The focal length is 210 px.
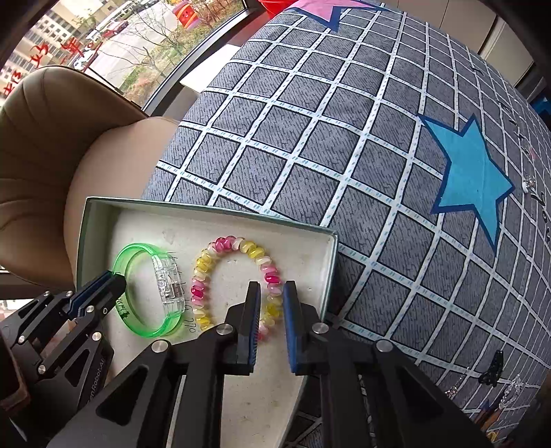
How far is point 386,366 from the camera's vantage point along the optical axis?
0.054m

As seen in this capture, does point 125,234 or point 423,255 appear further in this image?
point 125,234

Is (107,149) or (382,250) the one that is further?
(107,149)

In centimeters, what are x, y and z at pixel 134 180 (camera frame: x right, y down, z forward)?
(-24.9, -10.1, 32.3)

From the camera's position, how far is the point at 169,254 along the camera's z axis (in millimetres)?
146

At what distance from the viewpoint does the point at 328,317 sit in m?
0.128

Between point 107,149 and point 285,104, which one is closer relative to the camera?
point 285,104

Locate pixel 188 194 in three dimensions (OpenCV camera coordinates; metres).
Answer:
(-0.063, -0.031, 0.155)

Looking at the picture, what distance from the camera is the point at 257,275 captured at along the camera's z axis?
13.4cm

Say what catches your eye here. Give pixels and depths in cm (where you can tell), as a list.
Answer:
- grey checked cloth (344, 155): 13.6 cm
- bangle (145, 286)
- box (331, 262): 12.1 cm

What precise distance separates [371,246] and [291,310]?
0.072 metres

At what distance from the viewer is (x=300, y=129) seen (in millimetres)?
143

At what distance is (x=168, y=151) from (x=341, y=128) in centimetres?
14.6

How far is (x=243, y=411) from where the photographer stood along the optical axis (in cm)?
12.8

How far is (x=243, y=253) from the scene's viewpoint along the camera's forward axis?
0.137 metres

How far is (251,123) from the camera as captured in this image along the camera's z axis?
0.150 meters

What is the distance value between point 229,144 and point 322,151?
0.071 metres

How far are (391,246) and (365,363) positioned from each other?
0.285ft
